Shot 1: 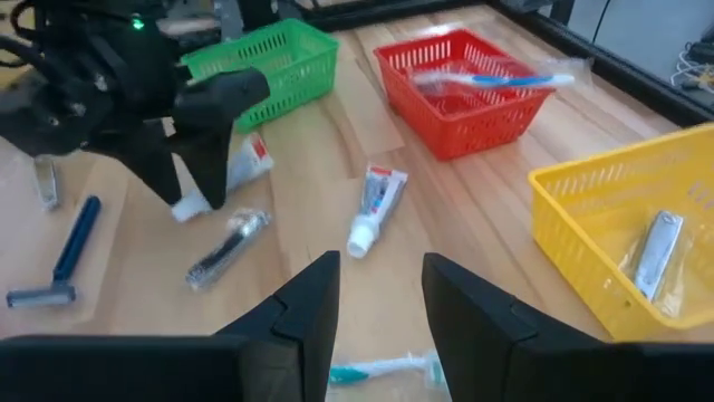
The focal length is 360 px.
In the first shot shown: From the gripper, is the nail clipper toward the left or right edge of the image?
right

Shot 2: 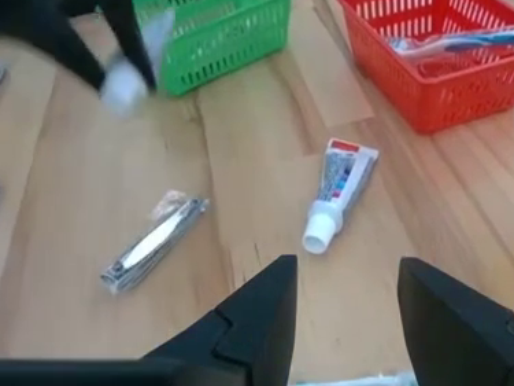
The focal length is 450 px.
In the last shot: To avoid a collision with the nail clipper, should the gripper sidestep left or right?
right

